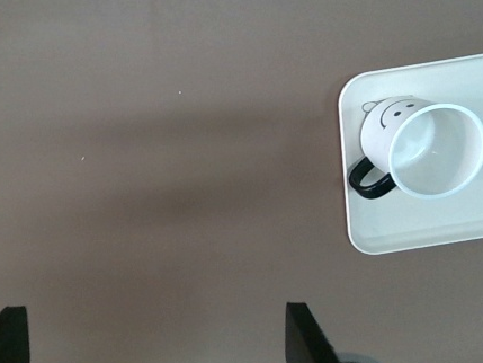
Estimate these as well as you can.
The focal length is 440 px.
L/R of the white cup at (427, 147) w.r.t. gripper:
Right
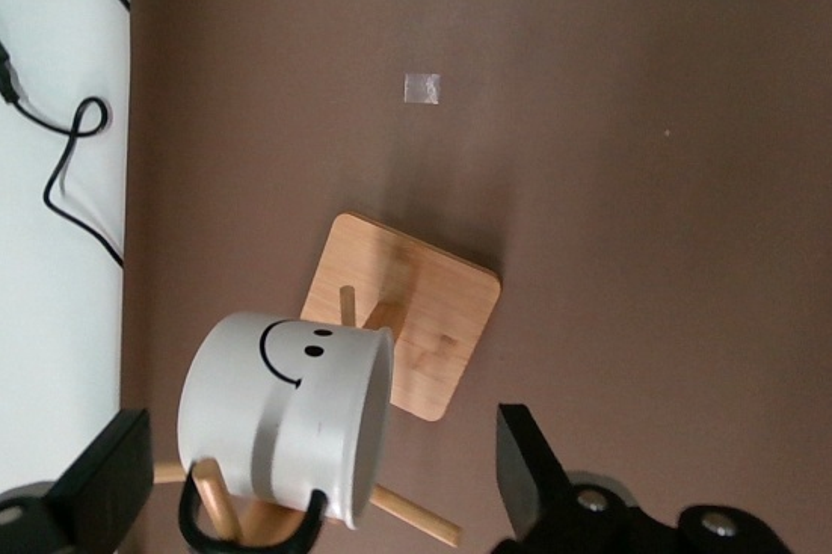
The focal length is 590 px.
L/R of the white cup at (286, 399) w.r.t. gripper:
Left
